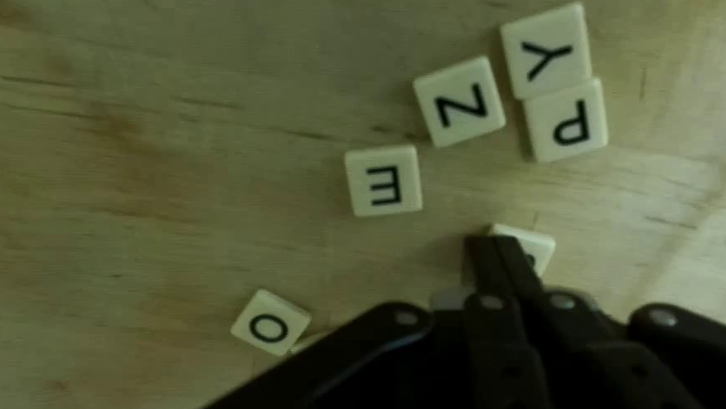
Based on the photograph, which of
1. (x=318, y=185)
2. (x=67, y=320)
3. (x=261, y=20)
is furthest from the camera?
(x=67, y=320)

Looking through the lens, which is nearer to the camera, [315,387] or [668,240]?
[315,387]

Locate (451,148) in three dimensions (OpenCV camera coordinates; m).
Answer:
(0.023, -0.014, 0.159)

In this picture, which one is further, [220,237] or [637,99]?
[220,237]

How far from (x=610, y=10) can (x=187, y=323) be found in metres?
0.147

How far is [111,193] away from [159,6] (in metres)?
0.054

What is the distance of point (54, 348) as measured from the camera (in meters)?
0.196

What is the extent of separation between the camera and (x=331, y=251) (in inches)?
6.91

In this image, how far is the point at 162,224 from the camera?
0.172 meters

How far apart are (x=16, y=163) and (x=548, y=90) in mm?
138

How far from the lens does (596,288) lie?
0.180 m

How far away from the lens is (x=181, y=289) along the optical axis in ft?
0.601

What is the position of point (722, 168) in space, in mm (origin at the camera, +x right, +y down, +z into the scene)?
(96, -9, 160)

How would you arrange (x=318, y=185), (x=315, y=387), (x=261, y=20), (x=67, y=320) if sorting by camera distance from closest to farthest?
(x=315, y=387), (x=261, y=20), (x=318, y=185), (x=67, y=320)

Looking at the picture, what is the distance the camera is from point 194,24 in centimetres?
14.5

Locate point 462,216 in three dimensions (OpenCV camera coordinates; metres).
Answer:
(0.028, 0.003, 0.169)

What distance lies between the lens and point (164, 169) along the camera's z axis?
0.164 meters

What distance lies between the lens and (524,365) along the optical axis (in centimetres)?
9.7

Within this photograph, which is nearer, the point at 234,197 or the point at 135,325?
the point at 234,197

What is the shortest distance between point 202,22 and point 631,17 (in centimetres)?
10.1

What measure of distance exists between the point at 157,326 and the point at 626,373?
0.143 metres

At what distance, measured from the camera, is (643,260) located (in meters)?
0.175

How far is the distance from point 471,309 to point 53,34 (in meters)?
0.116
